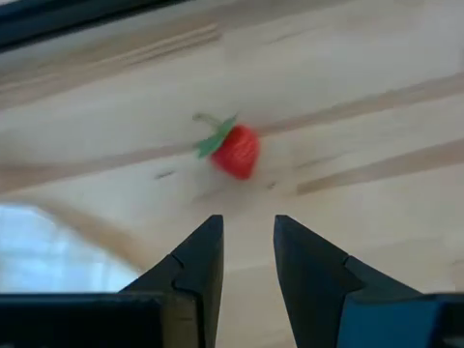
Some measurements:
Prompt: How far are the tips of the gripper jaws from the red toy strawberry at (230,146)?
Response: 3.5 in.

